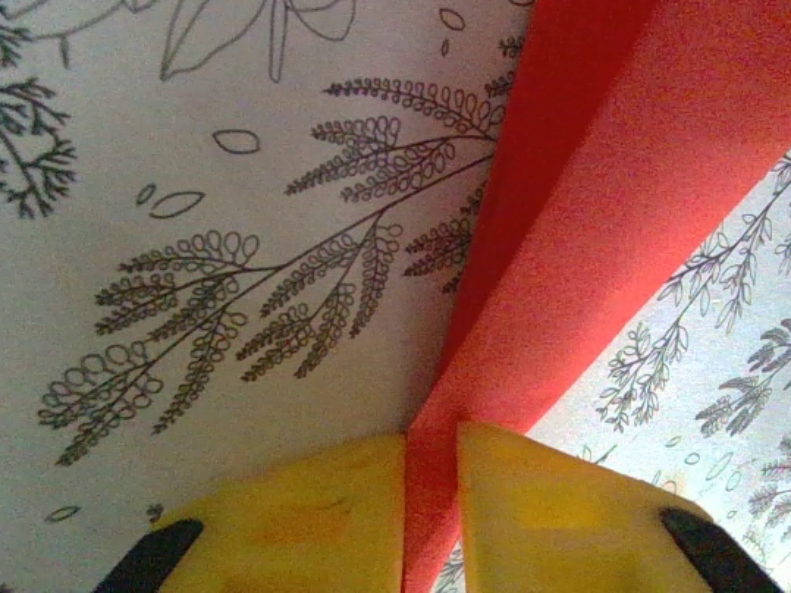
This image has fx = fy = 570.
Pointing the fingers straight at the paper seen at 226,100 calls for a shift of 2.5 cm to the left and 5.7 cm up.
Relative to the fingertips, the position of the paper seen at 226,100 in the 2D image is higher.
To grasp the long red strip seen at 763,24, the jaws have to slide right.
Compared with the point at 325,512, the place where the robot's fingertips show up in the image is higher.
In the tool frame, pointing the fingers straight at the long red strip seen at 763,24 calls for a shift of 5.2 cm to the right and 6.4 cm up.
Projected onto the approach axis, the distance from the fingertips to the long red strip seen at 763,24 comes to 2.4 cm.
